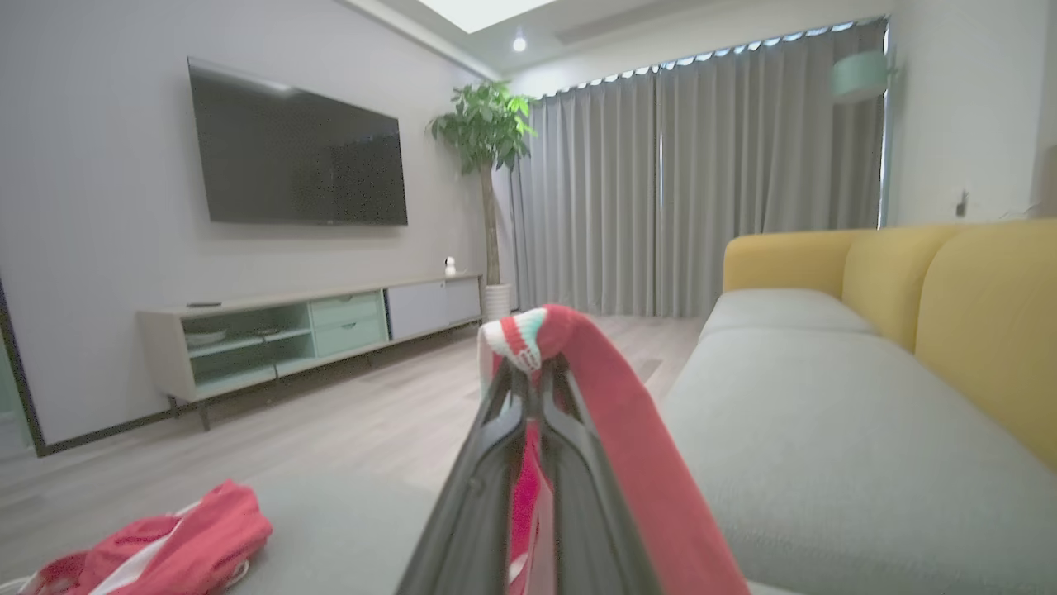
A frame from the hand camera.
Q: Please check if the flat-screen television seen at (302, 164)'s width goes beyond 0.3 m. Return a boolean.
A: True
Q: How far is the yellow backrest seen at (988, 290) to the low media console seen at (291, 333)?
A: About 2.36 m
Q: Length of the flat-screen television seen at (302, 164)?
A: About 1.14 m
